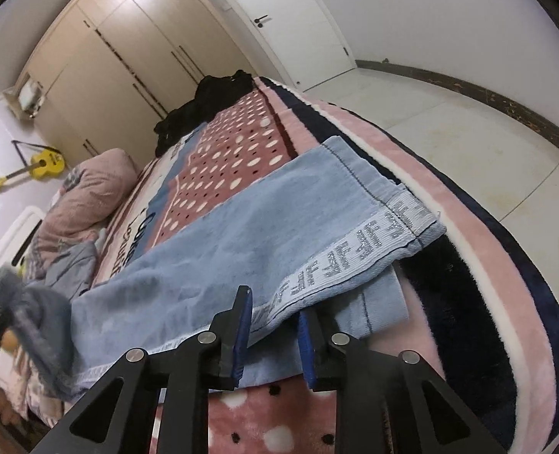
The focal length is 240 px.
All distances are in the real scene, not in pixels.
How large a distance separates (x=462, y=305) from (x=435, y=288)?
0.02 m

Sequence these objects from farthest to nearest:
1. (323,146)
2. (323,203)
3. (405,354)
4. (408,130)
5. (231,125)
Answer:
(408,130), (231,125), (323,146), (323,203), (405,354)

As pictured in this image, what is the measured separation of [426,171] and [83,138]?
105.56 inches

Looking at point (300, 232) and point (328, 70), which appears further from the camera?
point (328, 70)

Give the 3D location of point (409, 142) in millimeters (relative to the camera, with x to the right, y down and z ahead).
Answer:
(652, -426, 994)

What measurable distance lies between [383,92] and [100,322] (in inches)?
78.66

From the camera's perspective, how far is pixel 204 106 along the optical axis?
0.88 m

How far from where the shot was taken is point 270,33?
1886 mm

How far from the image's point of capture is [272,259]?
154mm

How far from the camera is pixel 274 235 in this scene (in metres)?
0.17

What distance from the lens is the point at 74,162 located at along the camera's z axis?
1743 mm

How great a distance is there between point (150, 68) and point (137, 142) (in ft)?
2.37

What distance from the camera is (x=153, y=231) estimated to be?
1.218 feet

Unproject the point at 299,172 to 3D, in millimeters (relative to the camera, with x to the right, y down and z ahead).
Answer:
(18, -48, 203)

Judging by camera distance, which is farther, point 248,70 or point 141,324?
point 248,70

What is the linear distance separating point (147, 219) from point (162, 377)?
472mm

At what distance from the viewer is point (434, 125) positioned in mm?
967

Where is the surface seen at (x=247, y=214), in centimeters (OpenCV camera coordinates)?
(-2.7, -1.1, 19.8)

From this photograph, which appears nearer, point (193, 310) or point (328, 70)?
point (193, 310)

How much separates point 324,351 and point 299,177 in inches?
5.97

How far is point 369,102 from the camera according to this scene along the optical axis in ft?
4.81

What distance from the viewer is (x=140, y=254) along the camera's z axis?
0.34 metres

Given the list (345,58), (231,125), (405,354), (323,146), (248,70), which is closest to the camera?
(405,354)
